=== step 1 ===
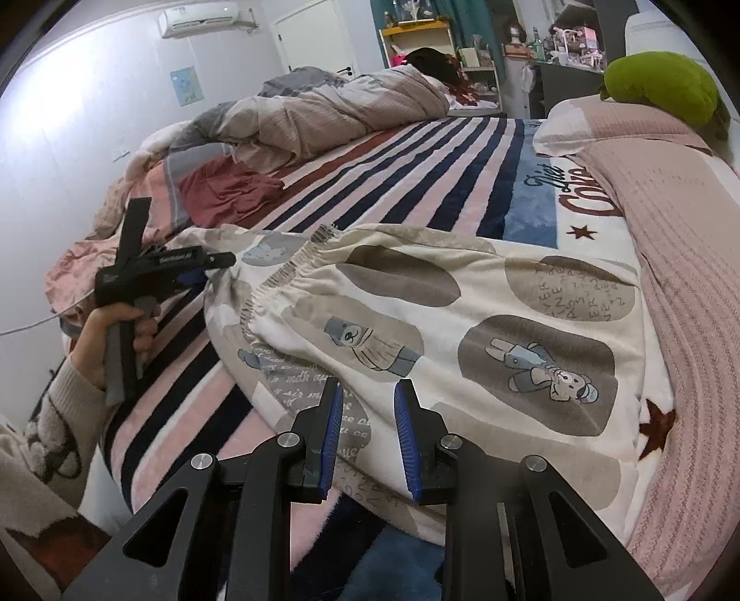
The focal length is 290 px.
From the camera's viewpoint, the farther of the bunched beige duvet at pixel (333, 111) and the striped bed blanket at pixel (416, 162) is the bunched beige duvet.
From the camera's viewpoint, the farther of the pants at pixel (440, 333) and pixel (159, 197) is pixel (159, 197).
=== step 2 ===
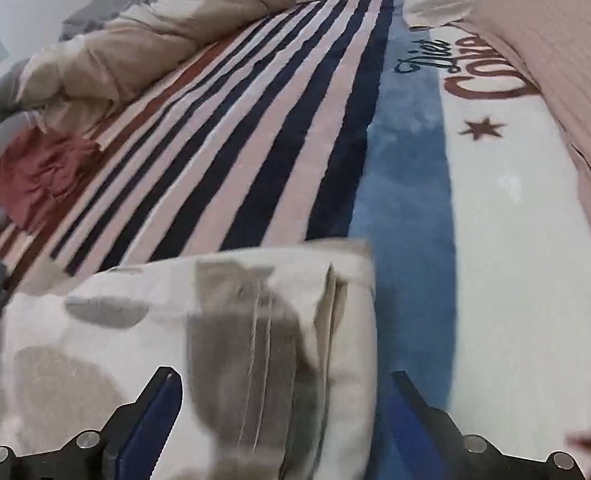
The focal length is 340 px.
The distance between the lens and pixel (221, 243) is 240mm.
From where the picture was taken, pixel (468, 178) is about 212mm away.
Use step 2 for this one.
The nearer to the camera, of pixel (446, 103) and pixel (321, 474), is pixel (321, 474).
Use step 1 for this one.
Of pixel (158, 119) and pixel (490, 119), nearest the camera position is pixel (490, 119).
